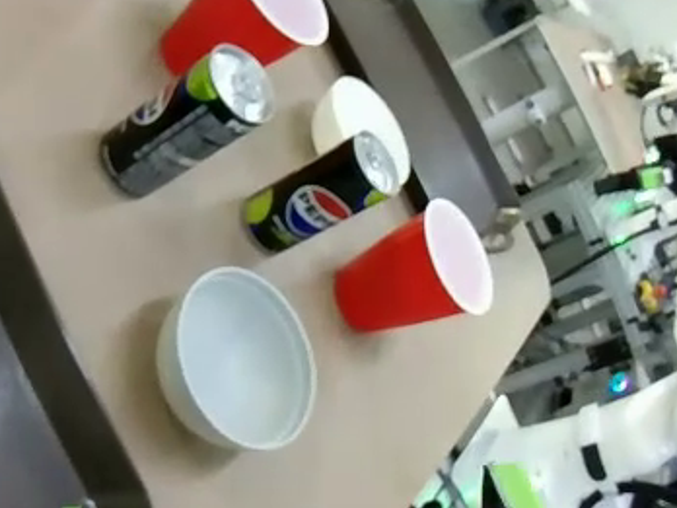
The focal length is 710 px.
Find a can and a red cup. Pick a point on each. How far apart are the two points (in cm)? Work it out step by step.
Can: pixel (220, 100), depth ≈ 38.4 cm
Red cup: pixel (259, 6), depth ≈ 47.3 cm
Gap across the image ≈ 8.5 cm
Depth gap = 47.3 - 38.4 = 8.9 cm
Distance = √(gap across the image² + depth gap²) = √(8.5² + 8.9²) = 12.3 cm
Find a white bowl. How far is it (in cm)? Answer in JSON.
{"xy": [234, 347], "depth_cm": 45.5}
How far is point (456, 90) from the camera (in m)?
0.989
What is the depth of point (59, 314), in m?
0.348
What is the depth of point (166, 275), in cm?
45.6
